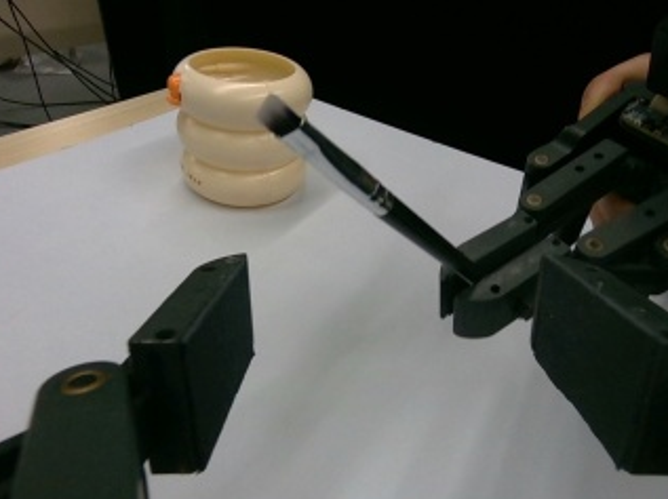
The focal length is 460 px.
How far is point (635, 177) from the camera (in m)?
0.17
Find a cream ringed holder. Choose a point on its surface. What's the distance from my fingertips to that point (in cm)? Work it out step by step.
Where the fingertips would meet: at (395, 283), depth: about 11.4 cm
Cream ringed holder: at (241, 127), depth: about 32.2 cm
Forward = object depth - fingertip depth = 32.2 - 11.4 = 20.8 cm
Right of the fingertips: about -9.0 cm
Down from the fingertips: about -9.6 cm
Straight-line distance = sqrt(forward^2 + right^2 + down^2) = sqrt(20.8^2 + (-9.0)^2 + (-9.6)^2) = 24.6 cm
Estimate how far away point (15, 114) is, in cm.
180.9
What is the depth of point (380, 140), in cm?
50.4
